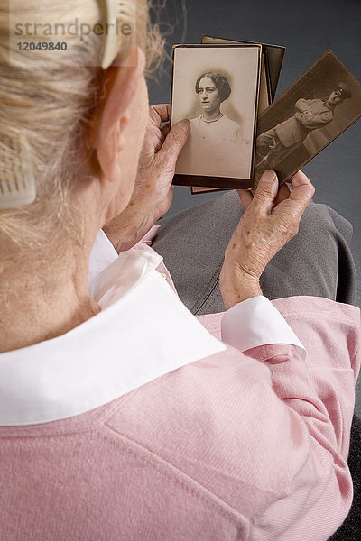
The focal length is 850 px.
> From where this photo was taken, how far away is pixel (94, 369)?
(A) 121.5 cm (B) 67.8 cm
(B)
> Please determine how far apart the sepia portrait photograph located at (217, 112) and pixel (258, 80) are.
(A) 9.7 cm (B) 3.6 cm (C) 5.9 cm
(C)
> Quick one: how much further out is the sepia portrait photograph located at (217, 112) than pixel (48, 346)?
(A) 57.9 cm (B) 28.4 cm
(B)
